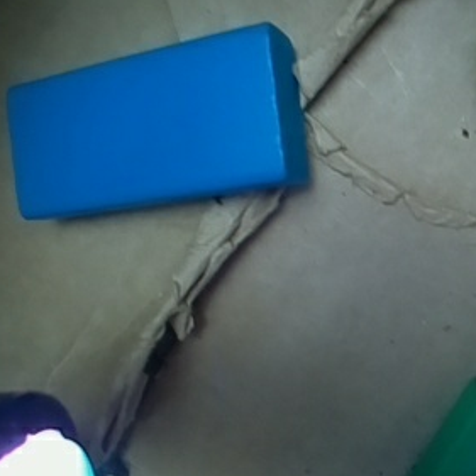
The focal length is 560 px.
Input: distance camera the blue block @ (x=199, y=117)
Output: Approximately 0.112 m.
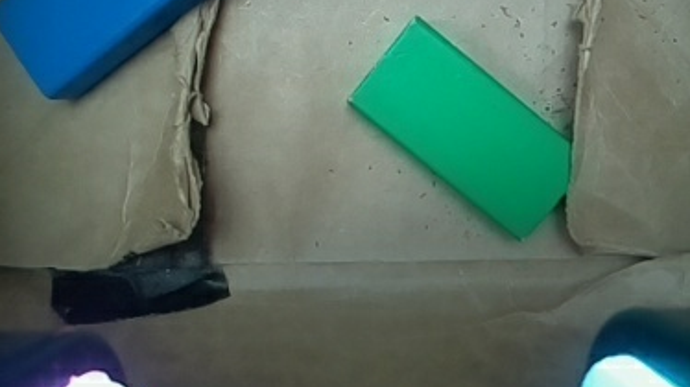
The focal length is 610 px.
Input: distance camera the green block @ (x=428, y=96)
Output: Approximately 0.168 m.
